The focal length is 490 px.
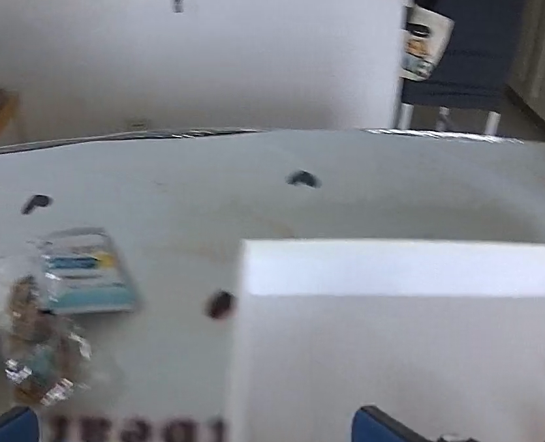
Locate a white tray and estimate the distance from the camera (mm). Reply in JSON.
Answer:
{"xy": [418, 268], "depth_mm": 334}

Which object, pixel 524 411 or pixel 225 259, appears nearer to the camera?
pixel 524 411

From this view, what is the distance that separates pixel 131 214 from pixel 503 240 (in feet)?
1.101

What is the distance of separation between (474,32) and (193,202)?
121.9cm

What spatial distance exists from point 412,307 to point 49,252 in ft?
0.899

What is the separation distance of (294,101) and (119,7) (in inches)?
21.30

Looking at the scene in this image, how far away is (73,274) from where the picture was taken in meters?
0.328

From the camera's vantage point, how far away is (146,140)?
0.514 m

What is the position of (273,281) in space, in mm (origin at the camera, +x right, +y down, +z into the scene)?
(1, 42, 334)

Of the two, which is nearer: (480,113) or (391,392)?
(391,392)

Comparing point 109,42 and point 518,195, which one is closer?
point 518,195

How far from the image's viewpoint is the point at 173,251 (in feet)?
1.244

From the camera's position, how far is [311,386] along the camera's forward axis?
287 millimetres

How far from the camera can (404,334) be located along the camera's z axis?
32.0 cm

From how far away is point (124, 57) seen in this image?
1.209 meters

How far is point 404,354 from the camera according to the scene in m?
0.307

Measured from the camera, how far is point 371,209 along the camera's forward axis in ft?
1.415

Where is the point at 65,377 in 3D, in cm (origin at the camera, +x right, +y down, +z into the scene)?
(-12.8, 9.6, 27.1)
